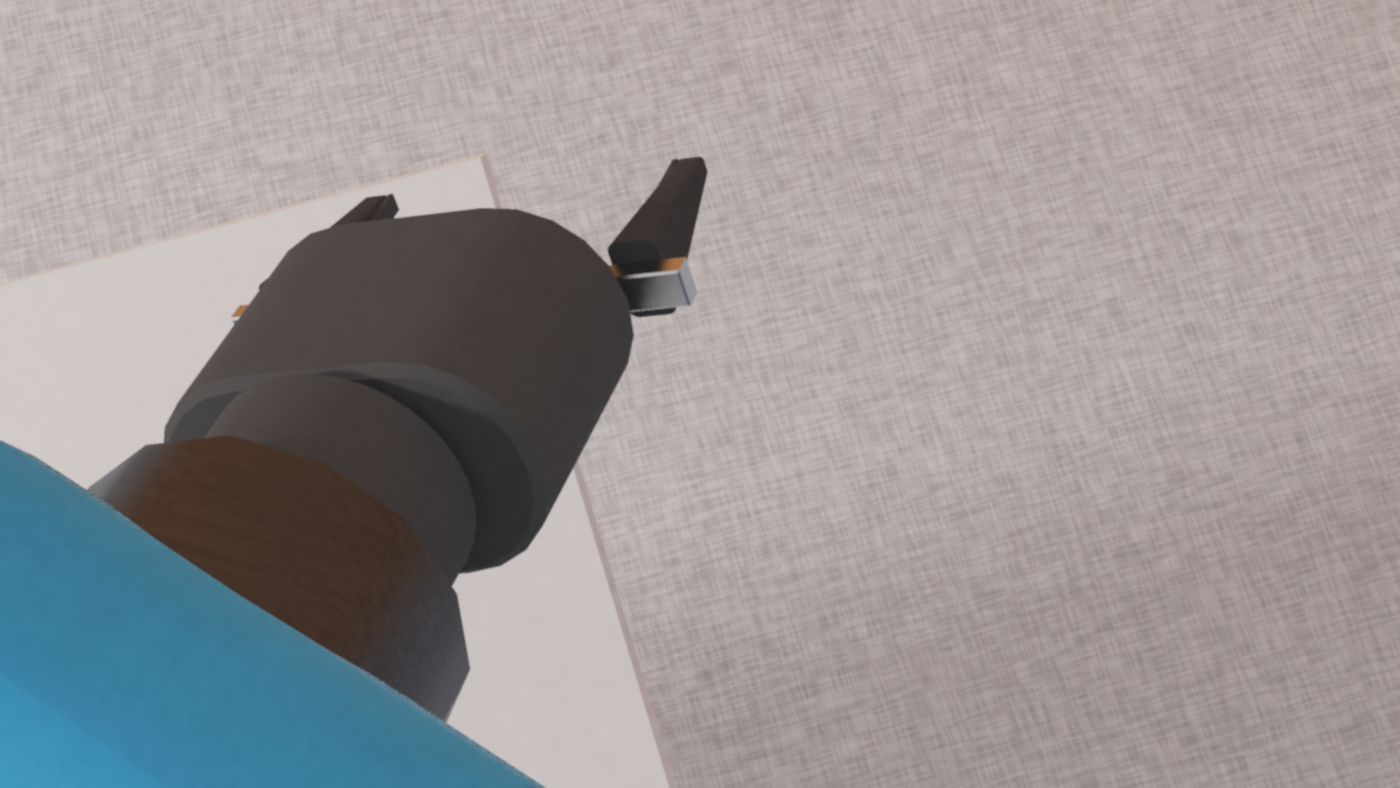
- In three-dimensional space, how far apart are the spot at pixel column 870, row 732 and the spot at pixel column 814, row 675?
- 0.04 m.
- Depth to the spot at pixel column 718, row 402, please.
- 1.57 m.
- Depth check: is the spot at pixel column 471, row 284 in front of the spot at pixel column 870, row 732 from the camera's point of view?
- Yep.
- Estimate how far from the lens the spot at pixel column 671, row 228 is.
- 0.62 m.
